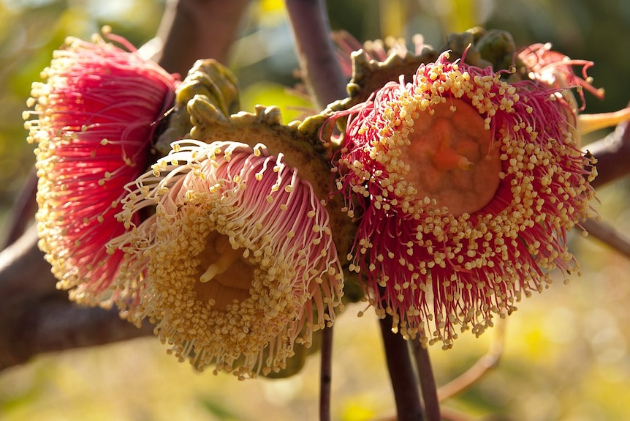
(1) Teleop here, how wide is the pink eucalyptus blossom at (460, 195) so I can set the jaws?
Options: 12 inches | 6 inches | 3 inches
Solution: 3 inches
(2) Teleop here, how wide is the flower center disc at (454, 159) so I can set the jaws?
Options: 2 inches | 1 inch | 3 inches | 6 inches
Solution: 1 inch
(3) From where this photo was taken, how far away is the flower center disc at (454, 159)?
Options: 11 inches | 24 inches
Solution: 11 inches
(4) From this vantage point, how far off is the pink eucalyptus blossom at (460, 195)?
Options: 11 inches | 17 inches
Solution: 11 inches
